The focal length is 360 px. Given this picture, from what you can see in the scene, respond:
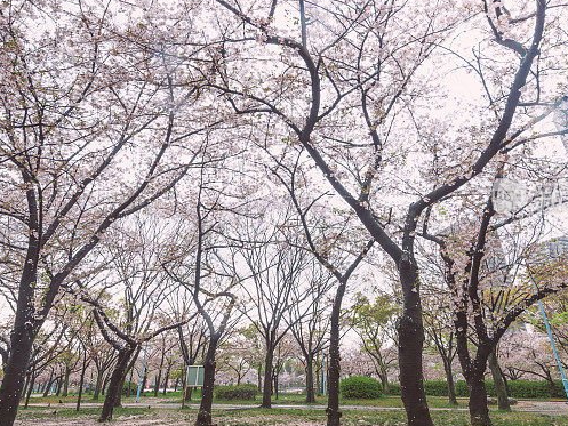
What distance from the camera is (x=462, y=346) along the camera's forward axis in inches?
412

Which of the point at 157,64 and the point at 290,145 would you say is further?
the point at 290,145

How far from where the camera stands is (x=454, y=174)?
23.2ft

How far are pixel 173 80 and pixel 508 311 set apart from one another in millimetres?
10155

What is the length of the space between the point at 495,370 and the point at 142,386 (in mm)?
35477

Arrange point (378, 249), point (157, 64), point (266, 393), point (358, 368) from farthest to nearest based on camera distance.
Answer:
point (358, 368) → point (266, 393) → point (378, 249) → point (157, 64)

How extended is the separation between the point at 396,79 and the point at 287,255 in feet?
41.5

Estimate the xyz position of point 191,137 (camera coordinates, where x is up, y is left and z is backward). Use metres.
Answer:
(2.14, 2.59, -10.16)

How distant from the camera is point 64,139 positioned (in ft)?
27.3

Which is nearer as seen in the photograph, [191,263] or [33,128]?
[33,128]

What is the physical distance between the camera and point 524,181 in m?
9.35

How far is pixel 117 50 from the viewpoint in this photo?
635cm

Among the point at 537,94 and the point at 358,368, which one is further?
the point at 358,368

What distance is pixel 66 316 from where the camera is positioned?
51.0ft

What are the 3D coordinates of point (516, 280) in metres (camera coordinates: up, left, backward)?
(-2.82, -9.87, -15.53)

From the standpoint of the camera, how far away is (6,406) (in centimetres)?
810

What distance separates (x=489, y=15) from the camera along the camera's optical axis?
5809mm

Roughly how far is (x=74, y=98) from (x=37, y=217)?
3.08 m

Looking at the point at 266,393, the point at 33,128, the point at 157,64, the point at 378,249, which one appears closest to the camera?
the point at 157,64

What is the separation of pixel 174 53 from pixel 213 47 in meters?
0.82

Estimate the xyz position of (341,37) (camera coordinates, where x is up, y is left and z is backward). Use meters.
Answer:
(3.27, -1.06, -6.56)

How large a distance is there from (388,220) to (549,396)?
27.7 m

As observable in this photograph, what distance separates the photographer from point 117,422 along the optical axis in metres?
14.1
